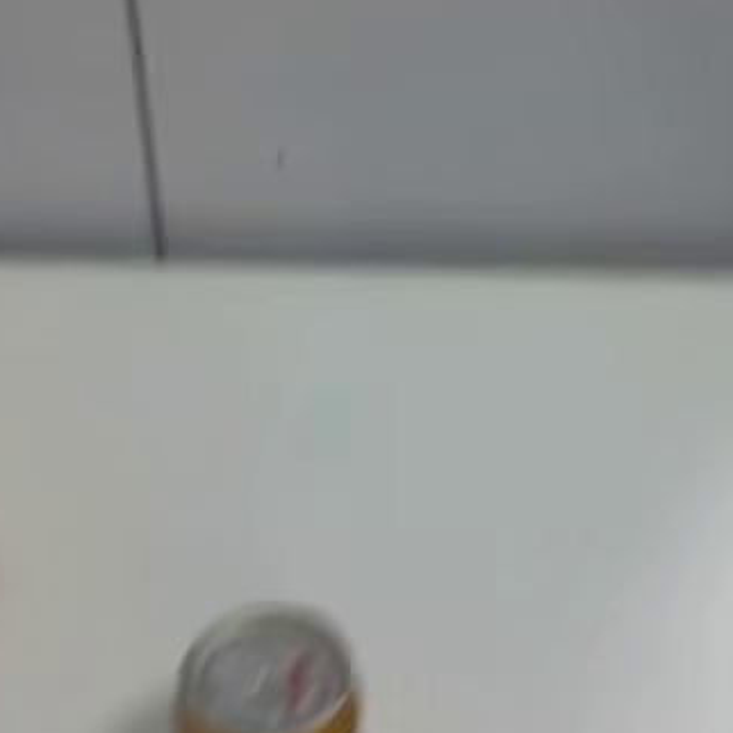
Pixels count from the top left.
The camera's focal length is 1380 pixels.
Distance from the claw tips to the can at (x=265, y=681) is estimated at 0.37 m.
